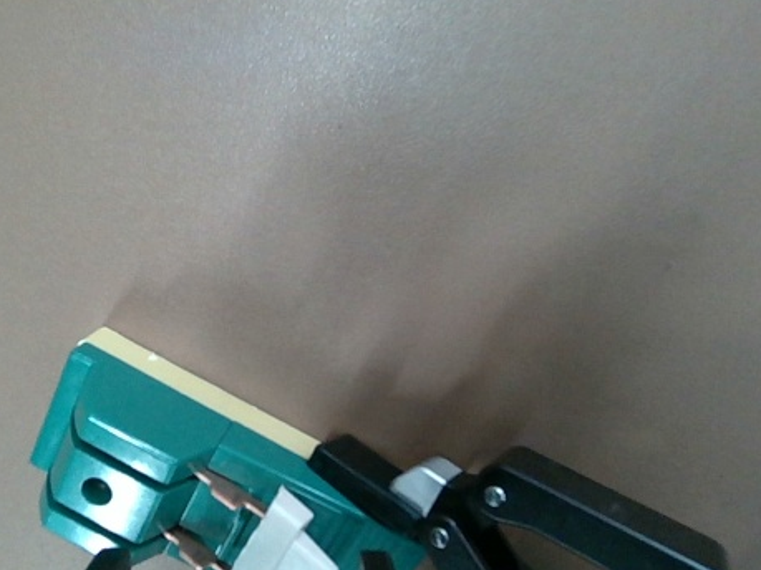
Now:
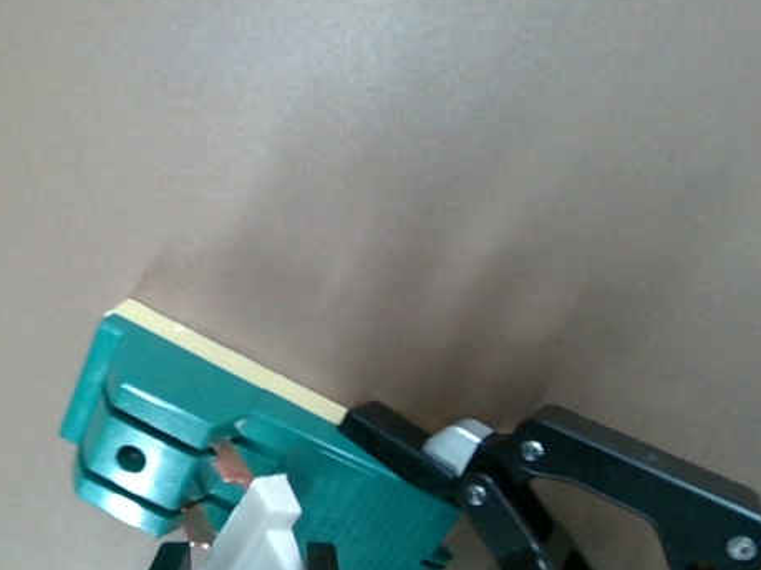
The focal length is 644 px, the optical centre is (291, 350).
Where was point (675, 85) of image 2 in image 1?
[649, 128]
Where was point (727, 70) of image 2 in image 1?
[700, 114]
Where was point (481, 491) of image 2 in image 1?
[445, 534]
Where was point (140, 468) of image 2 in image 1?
[106, 500]
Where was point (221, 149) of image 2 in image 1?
[194, 182]
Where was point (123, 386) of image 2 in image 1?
[90, 419]
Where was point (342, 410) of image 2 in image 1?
[313, 443]
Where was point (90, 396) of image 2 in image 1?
[60, 425]
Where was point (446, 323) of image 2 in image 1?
[418, 359]
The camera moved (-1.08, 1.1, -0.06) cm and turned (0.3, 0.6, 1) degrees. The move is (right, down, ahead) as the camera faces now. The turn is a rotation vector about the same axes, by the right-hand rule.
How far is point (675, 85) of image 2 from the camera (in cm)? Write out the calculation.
Same point in image 1: (649, 128)
Lens distortion: small
With the camera's turn undone = (649, 128) rotated by (-0.3, -0.6, -1) degrees = (636, 127)
Parallax in y = 127 - 85 = 42 px
Pixels from centre = 127 - 350 = -223 px
Depth = (focal length × move down - pixels from centre × move ahead) / parallax = (644 × 1.1 - (-223) × (-0.06)) / 42 = (708.4 - 13.38) / 42 = 695.02 / 42 = 16.5 cm
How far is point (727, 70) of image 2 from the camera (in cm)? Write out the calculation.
Same point in image 1: (700, 114)
Lens distortion: small
With the camera's turn undone = (700, 114) rotated by (-0.3, -0.6, -1) degrees = (686, 112)
Parallax in y = 112 - 70 = 42 px
Pixels from centre = 112 - 350 = -238 px
Depth = (focal length × move down - pixels from centre × move ahead) / parallax = (644 × 1.1 - (-238) × (-0.06)) / 42 = (708.4 - 14.28) / 42 = 694.12 / 42 = 16.5 cm
